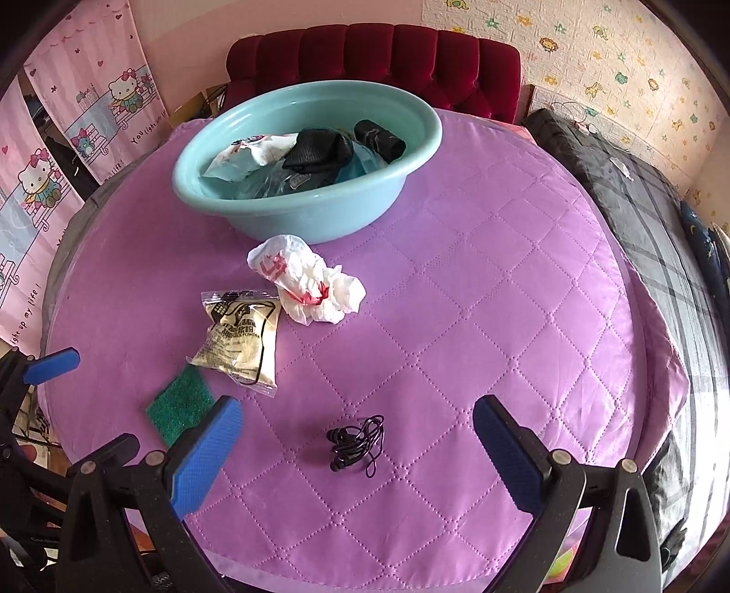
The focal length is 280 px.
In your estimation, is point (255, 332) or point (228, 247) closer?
point (255, 332)

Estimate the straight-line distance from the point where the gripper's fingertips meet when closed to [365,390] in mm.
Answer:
78

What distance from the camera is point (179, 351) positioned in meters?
0.228

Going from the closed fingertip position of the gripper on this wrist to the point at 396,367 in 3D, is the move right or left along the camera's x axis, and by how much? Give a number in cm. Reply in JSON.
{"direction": "right", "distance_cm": 2.7}

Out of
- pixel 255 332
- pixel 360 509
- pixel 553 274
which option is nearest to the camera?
pixel 360 509

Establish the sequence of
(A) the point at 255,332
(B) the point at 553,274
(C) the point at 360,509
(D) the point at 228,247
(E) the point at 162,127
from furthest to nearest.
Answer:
(E) the point at 162,127
(D) the point at 228,247
(B) the point at 553,274
(A) the point at 255,332
(C) the point at 360,509

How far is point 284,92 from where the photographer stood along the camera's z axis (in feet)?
0.902

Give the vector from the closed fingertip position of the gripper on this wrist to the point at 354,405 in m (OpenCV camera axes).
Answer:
(-0.005, 0.030, 0.072)

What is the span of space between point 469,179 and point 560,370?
24.3 centimetres

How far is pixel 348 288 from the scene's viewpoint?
0.206 m

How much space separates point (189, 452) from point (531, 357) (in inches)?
9.28

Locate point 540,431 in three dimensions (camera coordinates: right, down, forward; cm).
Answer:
(14.3, 9.1, 17.4)

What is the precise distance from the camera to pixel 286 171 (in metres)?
0.238

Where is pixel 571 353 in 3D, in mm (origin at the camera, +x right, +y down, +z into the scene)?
(188, 33, 197)

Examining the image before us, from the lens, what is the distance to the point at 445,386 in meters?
0.200

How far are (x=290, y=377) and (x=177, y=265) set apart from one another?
19.7cm

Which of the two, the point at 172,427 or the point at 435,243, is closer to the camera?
the point at 172,427

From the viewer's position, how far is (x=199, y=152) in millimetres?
234

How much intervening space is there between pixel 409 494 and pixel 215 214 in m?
0.245

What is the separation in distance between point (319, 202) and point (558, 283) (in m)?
0.233

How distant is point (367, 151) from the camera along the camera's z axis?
9.46 inches

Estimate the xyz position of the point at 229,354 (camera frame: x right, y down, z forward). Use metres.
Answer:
(-0.100, 0.029, 0.198)

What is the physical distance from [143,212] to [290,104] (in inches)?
10.71

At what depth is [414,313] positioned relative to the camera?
22.9 cm

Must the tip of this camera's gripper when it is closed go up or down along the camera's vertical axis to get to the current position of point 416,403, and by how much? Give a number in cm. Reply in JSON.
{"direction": "down", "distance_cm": 2.7}

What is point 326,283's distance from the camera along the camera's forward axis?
8.21 inches

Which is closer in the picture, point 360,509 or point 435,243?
point 360,509
